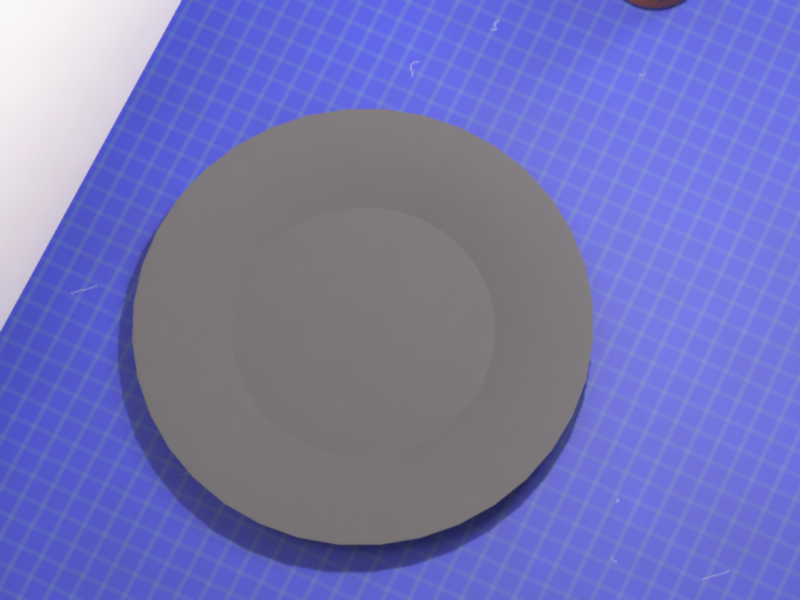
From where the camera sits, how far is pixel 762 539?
1626 mm

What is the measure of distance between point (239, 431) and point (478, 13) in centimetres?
26.2

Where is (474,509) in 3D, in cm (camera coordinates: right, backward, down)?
(3.7, -161.8, 10.3)

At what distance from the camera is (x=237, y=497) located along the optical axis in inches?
63.95

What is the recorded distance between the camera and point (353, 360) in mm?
1659

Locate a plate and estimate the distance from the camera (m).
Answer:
(362, 326), 1.665 m

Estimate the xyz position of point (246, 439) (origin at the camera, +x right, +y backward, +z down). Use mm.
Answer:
(-77, -1641, 70)

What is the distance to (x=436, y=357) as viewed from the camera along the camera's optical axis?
165.9 cm

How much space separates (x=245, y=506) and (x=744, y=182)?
0.309 metres

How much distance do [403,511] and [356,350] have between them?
0.300ft

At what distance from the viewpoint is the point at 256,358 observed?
166.1cm

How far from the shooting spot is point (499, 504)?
1.636 meters

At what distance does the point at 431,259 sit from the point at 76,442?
20.3 cm

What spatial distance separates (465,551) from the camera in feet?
5.344

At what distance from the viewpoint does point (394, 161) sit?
168.7 cm
